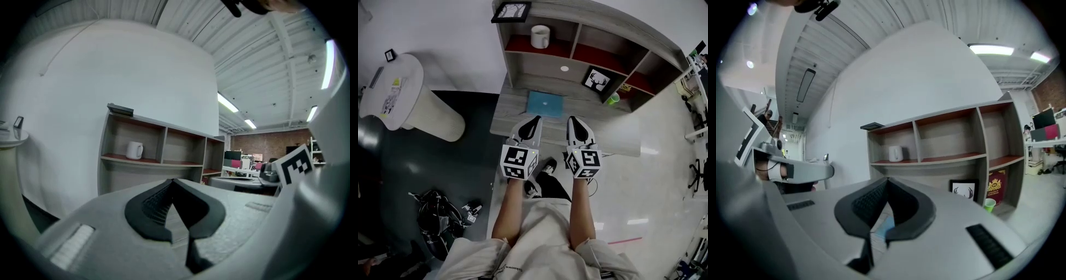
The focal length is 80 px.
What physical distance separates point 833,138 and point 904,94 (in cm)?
110.8

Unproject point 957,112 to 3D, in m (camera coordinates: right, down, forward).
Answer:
(0.307, -0.121, 0.310)

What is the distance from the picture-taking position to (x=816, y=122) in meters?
1.806

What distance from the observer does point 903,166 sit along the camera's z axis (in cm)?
52.5

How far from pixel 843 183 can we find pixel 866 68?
1484 mm

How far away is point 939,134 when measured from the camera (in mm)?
431

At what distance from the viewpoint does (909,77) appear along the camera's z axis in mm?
561

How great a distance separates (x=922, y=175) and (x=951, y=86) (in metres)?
0.600

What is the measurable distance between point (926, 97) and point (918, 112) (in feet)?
0.386

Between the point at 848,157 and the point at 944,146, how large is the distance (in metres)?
0.894

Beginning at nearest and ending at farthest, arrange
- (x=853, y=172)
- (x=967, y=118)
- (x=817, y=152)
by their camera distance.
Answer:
(x=967, y=118), (x=853, y=172), (x=817, y=152)

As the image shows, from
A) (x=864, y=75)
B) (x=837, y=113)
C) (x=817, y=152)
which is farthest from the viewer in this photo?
(x=817, y=152)

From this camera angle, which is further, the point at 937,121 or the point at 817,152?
the point at 817,152

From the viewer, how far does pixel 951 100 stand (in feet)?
1.340

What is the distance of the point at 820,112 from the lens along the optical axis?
1.670 m

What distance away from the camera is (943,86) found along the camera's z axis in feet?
1.421

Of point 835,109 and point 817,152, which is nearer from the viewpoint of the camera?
point 835,109

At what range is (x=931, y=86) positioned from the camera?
47.4 centimetres

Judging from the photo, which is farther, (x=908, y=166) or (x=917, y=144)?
(x=908, y=166)

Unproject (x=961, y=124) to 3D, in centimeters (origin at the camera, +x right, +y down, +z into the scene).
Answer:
(39.0, -7.5, 37.2)

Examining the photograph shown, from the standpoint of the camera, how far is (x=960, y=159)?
28.1cm

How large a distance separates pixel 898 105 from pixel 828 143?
129.5cm

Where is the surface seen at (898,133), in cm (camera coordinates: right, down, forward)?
(5.4, -3.8, 56.7)
